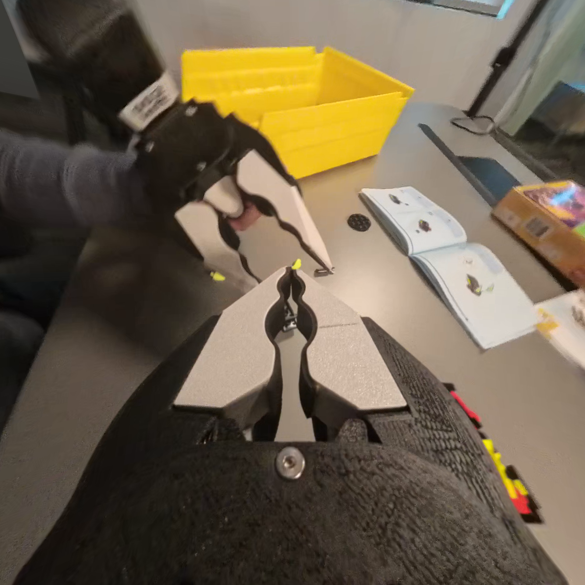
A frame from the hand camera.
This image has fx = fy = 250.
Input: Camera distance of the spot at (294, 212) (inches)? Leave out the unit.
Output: 6.8
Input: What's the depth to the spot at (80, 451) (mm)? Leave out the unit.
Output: 168
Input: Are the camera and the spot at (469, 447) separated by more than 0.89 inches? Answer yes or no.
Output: yes
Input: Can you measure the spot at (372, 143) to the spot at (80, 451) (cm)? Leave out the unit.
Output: 52.8
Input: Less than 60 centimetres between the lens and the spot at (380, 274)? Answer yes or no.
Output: yes
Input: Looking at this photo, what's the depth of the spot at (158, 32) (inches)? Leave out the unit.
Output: 76.6
